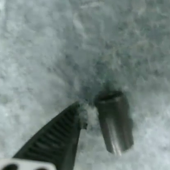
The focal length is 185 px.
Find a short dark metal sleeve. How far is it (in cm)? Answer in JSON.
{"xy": [114, 122], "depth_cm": 11.9}
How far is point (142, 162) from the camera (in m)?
0.140
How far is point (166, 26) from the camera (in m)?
0.116
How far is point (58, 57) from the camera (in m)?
0.117
